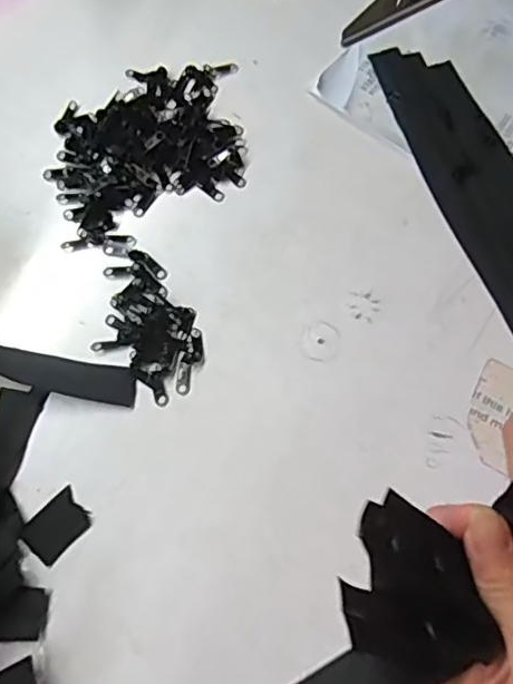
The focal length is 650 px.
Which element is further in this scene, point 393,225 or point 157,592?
point 393,225

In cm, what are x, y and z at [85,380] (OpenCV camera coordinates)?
(-10.3, 2.2, 40.5)

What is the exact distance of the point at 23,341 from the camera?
419 mm

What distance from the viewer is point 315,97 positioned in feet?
1.513

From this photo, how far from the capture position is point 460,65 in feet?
1.486

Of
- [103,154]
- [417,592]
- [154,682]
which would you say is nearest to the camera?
[417,592]

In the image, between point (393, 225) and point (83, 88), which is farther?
point (83, 88)

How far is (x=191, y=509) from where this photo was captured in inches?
15.15

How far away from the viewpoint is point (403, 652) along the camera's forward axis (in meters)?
0.255

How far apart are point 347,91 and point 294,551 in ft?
1.015

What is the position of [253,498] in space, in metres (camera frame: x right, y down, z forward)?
(-0.001, 0.087, 0.382)

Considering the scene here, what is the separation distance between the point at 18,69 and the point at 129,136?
11.5 centimetres

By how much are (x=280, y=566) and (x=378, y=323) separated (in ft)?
0.501

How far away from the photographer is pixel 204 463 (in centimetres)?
39.0

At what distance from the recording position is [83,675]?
1.198 ft

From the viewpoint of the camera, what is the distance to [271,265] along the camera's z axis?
0.426 meters

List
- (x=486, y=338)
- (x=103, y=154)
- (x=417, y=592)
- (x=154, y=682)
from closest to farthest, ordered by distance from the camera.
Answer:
(x=417, y=592) → (x=154, y=682) → (x=486, y=338) → (x=103, y=154)

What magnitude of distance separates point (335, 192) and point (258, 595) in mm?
254

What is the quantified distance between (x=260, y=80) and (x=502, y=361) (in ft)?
0.876

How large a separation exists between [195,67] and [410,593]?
0.378m

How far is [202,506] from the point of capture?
1.261 ft

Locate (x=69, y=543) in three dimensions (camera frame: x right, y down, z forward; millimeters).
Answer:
(-103, 110, 385)

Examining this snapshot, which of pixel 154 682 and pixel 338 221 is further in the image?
pixel 338 221
